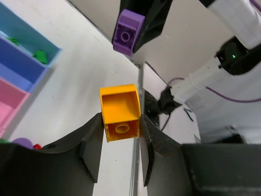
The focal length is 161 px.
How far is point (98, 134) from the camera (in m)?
0.118
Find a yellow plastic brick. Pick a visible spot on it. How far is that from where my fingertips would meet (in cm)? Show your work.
Where the fingertips would meet: at (121, 117), depth ≈ 14.9 cm
Yellow plastic brick: at (119, 111), depth ≈ 13.7 cm
Forward = object depth - fingertip depth = 13.7 - 14.9 = -1.2 cm
Right of the fingertips ≈ -0.1 cm
Down from the fingertips ≈ -0.7 cm
Straight-line distance = √(forward² + right² + down²) = √((-1.2)² + (-0.1)² + (-0.7)²) = 1.4 cm
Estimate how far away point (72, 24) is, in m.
0.568
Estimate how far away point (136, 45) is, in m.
0.237
